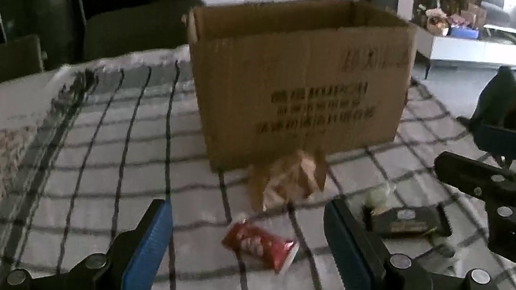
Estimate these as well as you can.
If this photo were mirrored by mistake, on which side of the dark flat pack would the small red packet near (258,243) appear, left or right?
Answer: Right
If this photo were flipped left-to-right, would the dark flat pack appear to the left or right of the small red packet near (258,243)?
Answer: Left
